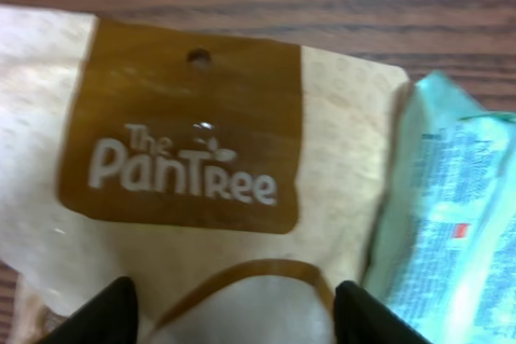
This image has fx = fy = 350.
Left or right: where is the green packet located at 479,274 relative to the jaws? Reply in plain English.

With respect to the fingers, the green packet located at 479,274 is located on the right.

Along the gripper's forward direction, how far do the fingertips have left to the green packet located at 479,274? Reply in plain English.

For the fingertips to be even with the green packet located at 479,274, the arm must advance 17mm.

